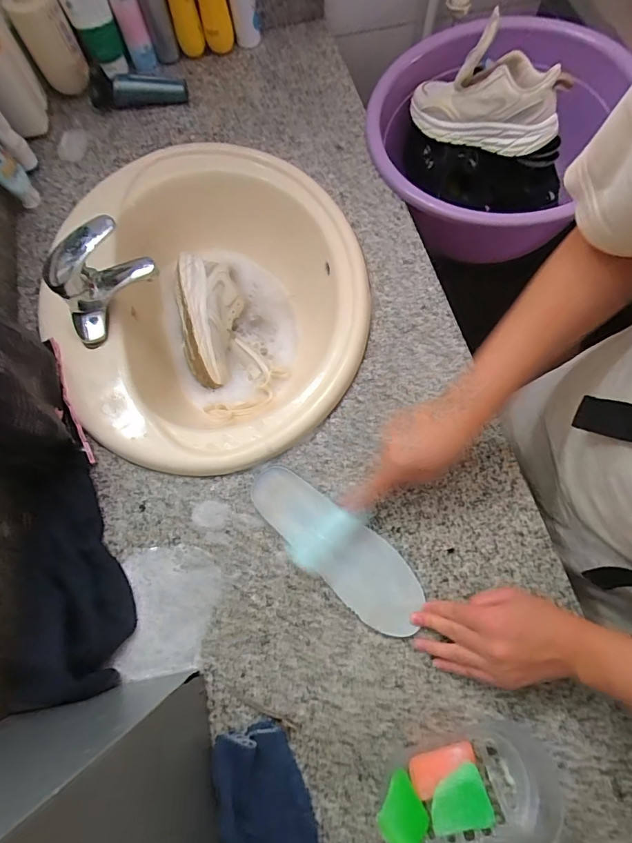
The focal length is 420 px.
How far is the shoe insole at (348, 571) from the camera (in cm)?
48.3
